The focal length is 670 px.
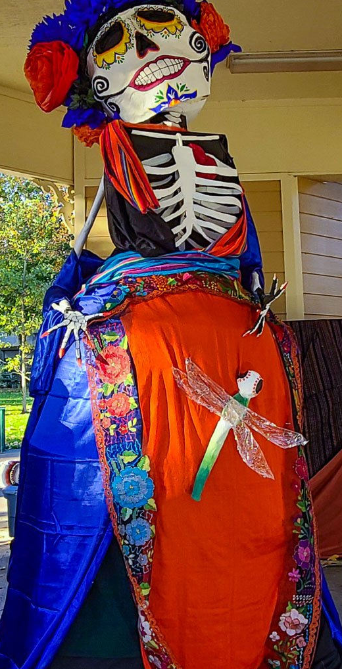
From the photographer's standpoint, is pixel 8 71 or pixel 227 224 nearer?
pixel 227 224

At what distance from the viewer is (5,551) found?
156 inches

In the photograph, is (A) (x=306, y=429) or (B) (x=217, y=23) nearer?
(B) (x=217, y=23)

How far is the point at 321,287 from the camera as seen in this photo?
420cm

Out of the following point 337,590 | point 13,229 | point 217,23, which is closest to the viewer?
point 217,23

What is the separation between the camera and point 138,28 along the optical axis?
220 cm

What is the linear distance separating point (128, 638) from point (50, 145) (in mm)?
2943

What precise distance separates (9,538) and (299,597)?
2.78 m

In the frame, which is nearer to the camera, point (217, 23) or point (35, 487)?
point (35, 487)

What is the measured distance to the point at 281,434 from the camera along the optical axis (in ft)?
6.34

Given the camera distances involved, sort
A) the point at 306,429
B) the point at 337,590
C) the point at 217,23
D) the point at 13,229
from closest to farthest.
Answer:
the point at 217,23 → the point at 337,590 → the point at 306,429 → the point at 13,229

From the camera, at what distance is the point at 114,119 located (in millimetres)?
2248

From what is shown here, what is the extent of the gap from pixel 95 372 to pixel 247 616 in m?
0.80

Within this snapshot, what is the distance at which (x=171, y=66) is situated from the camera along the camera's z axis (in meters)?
2.19

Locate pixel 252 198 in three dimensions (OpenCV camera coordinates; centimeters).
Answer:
(48, -81, 399)

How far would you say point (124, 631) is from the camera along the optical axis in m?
1.78

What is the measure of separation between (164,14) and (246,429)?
4.56ft

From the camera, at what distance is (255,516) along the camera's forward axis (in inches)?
74.1

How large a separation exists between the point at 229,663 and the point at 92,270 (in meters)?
1.29

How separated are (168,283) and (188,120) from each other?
2.24 ft

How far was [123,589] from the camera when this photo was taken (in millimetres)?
1797

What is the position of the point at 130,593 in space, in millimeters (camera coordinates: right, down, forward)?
(-108, 694, 1789)

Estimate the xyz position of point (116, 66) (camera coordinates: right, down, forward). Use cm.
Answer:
(-18, -87, 220)
